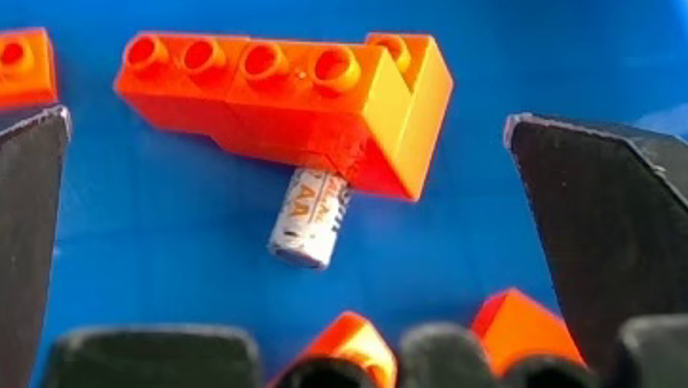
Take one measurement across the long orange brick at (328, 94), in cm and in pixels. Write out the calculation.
Real size ≈ 7.0 cm
Edge pixels: (134, 39), (441, 127)
Apparent size = √((441 − 134)² + (127 − 39)²) = 319 px
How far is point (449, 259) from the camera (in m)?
0.168
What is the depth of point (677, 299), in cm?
6.7
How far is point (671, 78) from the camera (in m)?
0.188
